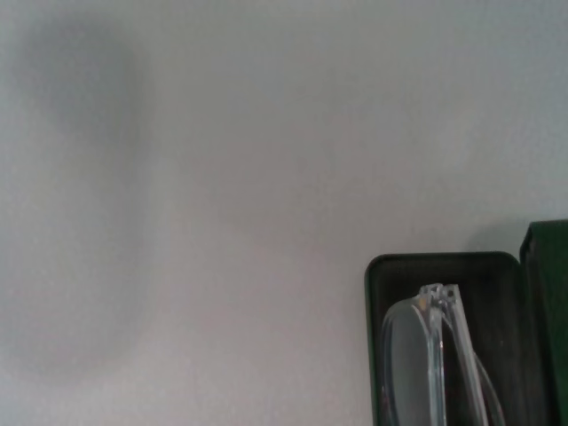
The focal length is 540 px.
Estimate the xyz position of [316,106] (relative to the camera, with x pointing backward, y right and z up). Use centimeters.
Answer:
(-28.1, 1.4, 5.7)

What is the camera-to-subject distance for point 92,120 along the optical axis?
0.28 meters

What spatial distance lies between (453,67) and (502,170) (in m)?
0.06

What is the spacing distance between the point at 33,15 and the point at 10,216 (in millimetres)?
114

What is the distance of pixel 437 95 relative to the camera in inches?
11.09

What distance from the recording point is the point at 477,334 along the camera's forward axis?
0.782ft

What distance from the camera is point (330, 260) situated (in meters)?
0.26

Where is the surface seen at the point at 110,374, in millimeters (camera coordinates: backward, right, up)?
(-248, -82, -73)

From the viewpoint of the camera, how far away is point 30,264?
26.1 cm

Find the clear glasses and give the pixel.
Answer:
(432, 356)

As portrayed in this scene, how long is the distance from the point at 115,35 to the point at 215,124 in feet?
0.25

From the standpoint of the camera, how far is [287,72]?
28.6cm

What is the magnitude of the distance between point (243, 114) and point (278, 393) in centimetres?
13.9

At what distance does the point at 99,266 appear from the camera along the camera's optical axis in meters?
0.26

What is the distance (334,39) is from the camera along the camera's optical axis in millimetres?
291
